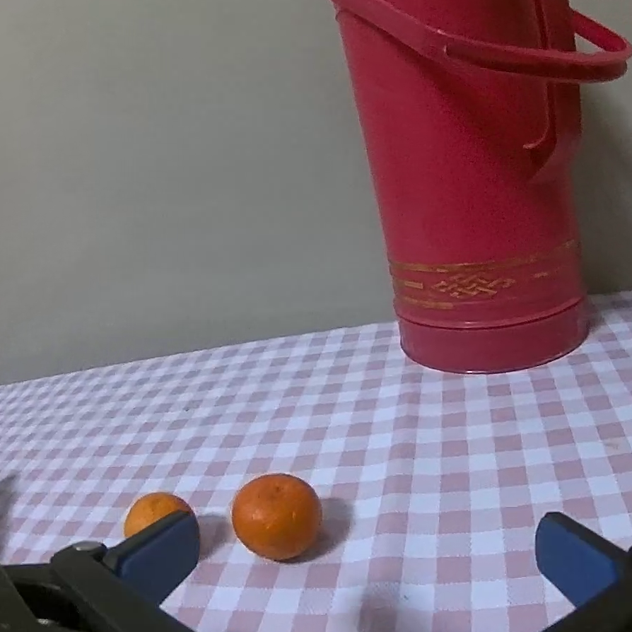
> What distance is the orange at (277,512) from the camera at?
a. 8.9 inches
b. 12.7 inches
a.
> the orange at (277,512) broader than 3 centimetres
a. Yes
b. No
a.
